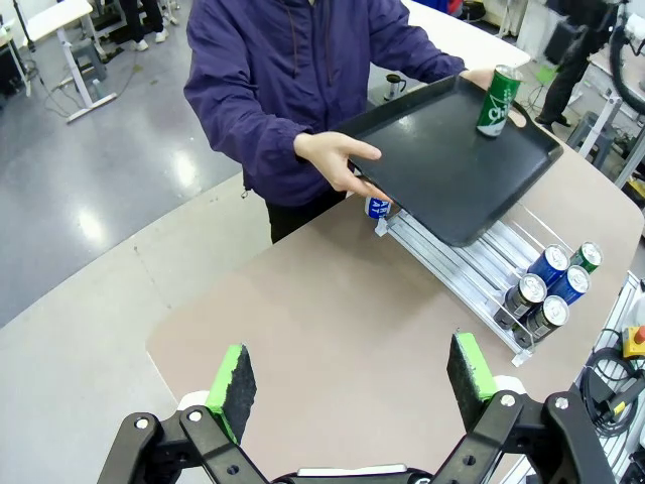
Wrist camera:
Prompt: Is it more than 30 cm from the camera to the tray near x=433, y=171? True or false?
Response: True.

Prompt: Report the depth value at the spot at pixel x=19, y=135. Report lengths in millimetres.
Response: 2319 mm.

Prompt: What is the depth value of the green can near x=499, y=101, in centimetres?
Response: 56.3 cm.

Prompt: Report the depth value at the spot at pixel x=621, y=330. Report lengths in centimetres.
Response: 73.3 cm.

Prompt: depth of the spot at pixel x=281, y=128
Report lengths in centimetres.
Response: 56.1 cm.

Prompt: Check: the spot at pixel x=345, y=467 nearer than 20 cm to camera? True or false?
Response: False.

